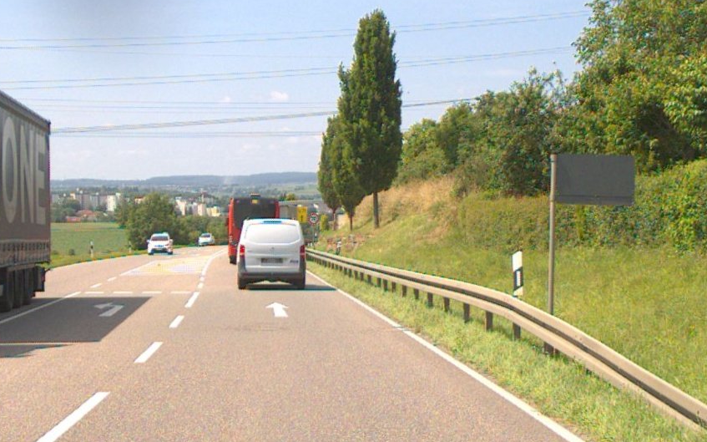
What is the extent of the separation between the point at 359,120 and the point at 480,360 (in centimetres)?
5227

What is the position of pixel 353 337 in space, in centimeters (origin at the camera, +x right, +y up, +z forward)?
(0, -164, 1994)

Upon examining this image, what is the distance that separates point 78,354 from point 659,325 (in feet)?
23.9

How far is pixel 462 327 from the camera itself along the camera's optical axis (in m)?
20.1

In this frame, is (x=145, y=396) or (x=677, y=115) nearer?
(x=145, y=396)

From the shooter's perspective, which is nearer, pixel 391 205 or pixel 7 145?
pixel 7 145

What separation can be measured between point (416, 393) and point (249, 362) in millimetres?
3645

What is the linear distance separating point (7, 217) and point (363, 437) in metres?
17.0

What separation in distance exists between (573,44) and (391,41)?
24.1 meters

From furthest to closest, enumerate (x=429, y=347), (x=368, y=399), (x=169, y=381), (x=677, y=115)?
(x=677, y=115) > (x=429, y=347) > (x=169, y=381) > (x=368, y=399)

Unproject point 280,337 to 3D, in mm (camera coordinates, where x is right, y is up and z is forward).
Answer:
(-1074, -1640, 19877)

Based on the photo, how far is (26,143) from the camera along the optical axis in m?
28.3

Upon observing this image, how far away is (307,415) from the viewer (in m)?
11.3

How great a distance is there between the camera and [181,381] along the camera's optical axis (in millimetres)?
13965

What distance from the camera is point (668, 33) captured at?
1713 inches

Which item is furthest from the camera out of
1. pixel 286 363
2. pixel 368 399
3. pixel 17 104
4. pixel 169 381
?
pixel 17 104

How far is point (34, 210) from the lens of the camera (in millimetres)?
29245

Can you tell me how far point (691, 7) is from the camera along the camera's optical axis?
4140cm

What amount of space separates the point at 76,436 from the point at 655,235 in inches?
719

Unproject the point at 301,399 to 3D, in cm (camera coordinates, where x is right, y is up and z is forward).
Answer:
(-48, -158, 1246)

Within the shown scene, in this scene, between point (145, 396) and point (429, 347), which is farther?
point (429, 347)

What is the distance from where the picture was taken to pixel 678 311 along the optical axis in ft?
56.3

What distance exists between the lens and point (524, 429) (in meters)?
10.6
